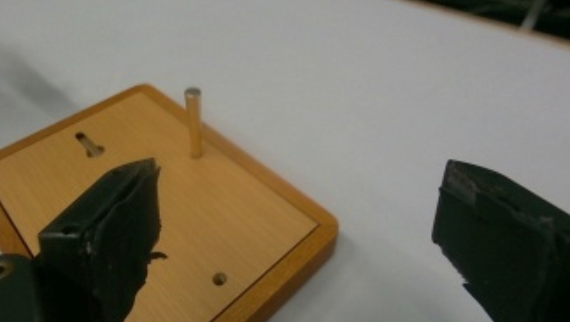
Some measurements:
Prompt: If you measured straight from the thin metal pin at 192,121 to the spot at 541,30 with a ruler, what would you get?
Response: 71.0 inches

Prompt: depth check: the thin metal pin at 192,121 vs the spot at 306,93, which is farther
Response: The spot at 306,93

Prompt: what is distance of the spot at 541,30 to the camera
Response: 61.8 inches

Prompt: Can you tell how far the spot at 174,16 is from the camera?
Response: 15.0 inches

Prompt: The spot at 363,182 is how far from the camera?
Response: 8.8 inches

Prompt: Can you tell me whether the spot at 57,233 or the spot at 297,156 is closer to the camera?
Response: The spot at 57,233

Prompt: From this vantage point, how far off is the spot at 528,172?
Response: 9.2 inches

